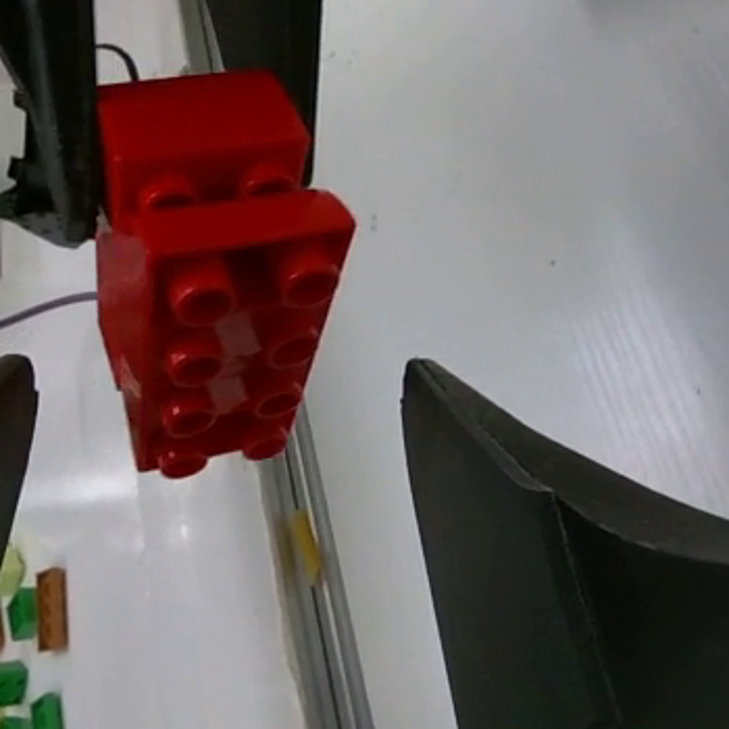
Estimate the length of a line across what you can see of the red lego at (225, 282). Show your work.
Actual size ≈ 6.8 cm
Opposite edges: (225, 76), (225, 453)
Size in the image = 453 - 76 = 377 px
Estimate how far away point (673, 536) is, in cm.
6.9
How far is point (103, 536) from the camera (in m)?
0.63
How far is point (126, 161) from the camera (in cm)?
12.2
